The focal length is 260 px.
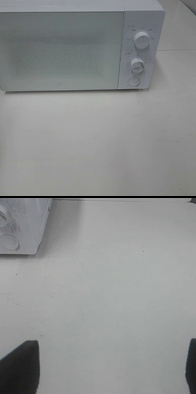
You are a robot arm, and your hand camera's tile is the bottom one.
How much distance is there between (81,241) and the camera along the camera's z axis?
0.575 meters

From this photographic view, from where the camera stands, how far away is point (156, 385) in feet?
1.180

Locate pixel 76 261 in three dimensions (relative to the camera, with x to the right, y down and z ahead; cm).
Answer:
(-4.4, -7.2, 53.2)

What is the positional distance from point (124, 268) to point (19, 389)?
1.435ft

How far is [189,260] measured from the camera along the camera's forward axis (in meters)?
0.536

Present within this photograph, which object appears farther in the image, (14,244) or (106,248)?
(106,248)

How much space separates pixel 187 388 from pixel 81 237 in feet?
1.273

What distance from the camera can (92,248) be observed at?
0.560 m

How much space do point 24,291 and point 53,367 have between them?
165mm

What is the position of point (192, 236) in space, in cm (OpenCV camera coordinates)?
(22.2, -14.0, 59.0)

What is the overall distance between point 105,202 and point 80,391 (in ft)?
1.661

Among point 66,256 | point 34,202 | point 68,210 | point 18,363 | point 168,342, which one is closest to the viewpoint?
point 18,363

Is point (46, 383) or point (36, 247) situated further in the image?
point (36, 247)

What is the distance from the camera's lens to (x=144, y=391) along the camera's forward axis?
35.4cm

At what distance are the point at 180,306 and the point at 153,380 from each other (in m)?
0.151

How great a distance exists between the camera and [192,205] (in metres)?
0.684

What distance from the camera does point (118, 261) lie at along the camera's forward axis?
20.95 inches

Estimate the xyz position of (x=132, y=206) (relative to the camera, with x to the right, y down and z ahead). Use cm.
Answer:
(9.3, -24.1, 67.9)

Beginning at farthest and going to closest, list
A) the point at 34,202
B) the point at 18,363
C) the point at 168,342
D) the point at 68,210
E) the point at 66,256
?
the point at 68,210 > the point at 66,256 > the point at 34,202 > the point at 168,342 > the point at 18,363

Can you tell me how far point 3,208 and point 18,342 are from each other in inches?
8.68

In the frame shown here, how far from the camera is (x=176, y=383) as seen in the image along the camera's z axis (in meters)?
0.360

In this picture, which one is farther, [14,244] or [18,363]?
[14,244]

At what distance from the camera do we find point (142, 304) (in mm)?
456
